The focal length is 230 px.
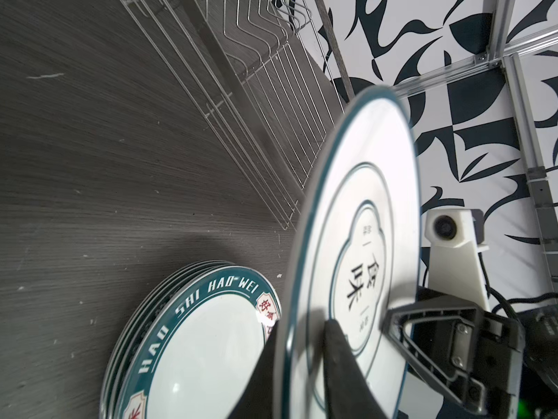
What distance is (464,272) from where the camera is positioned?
18.6 cm

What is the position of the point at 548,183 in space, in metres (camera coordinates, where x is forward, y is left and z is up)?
(0.478, -0.633, 0.057)

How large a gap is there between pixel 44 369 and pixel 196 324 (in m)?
0.100

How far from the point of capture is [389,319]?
5.94 inches

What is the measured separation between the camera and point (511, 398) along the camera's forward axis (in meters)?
0.150

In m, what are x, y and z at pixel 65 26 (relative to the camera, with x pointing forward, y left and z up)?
(0.212, 0.177, 0.143)

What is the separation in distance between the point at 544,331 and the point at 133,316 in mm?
350

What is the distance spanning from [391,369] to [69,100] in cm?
32.0

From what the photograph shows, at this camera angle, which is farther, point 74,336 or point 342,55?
point 342,55

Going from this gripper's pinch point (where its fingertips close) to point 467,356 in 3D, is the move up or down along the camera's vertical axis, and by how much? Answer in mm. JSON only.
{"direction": "down", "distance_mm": 54}

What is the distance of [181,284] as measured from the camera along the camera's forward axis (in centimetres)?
23.6

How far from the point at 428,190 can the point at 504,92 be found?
0.308 meters

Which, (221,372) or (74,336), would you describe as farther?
(221,372)

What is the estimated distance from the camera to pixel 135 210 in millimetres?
243

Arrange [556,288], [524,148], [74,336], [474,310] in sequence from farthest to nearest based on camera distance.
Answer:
[524,148], [556,288], [74,336], [474,310]

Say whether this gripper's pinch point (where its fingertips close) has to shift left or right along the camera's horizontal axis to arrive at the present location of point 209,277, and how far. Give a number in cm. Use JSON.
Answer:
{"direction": "left", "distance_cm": 7.6}

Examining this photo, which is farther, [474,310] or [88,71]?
[88,71]

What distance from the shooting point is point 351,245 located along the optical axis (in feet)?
0.366

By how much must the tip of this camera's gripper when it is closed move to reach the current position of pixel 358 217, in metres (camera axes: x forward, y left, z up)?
(0.019, -0.031, 0.044)

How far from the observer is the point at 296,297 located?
0.066 metres

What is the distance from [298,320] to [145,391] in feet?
0.630

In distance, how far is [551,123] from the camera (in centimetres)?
49.4

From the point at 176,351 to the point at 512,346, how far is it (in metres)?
0.268

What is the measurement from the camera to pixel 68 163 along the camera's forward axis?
20.8 centimetres

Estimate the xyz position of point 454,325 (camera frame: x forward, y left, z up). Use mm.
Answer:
(168, -135, -83)

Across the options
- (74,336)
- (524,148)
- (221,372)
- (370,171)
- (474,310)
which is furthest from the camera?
(524,148)

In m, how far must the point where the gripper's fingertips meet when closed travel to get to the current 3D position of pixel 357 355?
0.054
